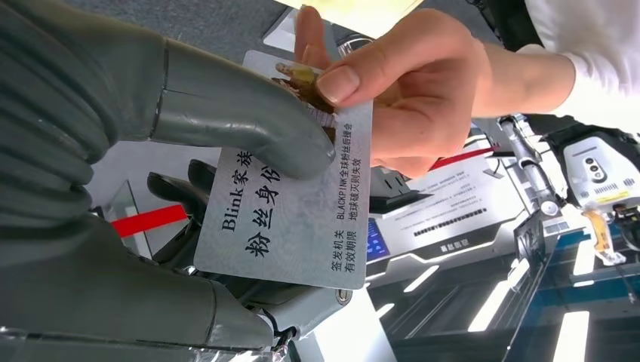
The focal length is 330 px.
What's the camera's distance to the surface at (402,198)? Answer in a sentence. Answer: It's 1.36 m away.
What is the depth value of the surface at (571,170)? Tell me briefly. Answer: Roughly 1.57 m from the viewpoint.
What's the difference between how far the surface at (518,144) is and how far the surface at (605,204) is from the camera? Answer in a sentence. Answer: It's 0.29 m farther away.
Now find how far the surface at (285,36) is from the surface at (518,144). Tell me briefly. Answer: About 1.39 m apart.
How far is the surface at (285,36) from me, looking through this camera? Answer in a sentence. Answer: That's 1.66 m.
